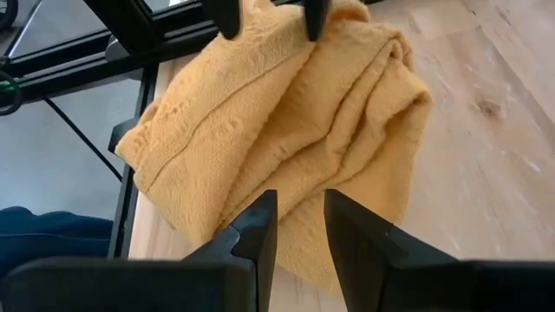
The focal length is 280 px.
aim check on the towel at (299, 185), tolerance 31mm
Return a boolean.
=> true
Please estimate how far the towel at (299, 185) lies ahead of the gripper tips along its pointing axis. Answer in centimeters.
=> 4.5cm
